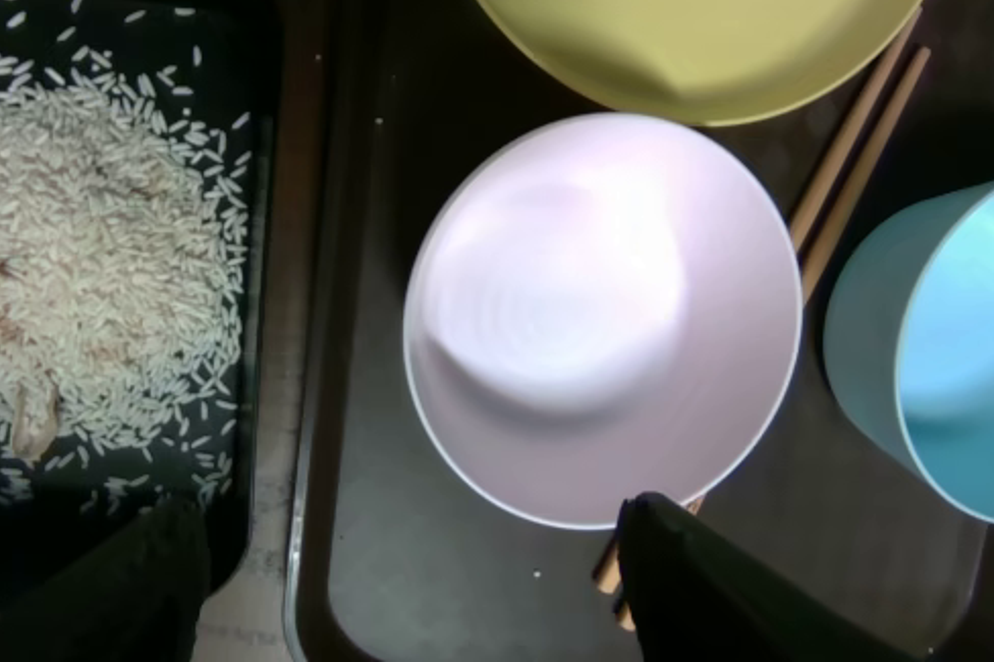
Comparing the light blue bowl at column 940, row 324 with the white bowl at column 603, row 306, the fingertips are nearer to the white bowl.
